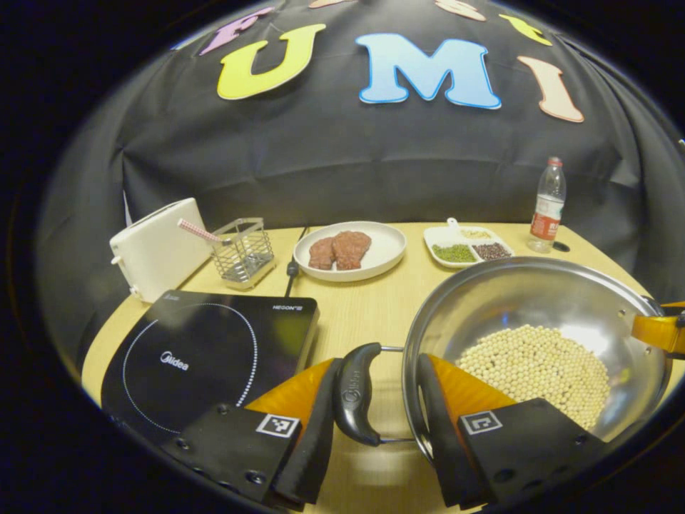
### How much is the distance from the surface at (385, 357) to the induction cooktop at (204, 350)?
0.207 metres.

